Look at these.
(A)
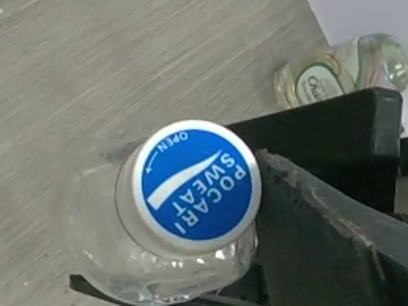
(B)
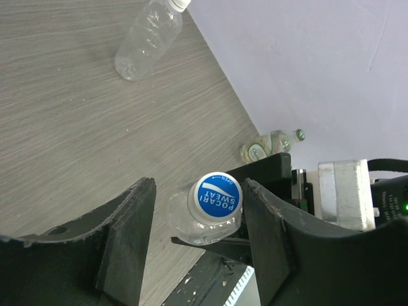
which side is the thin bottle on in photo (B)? right
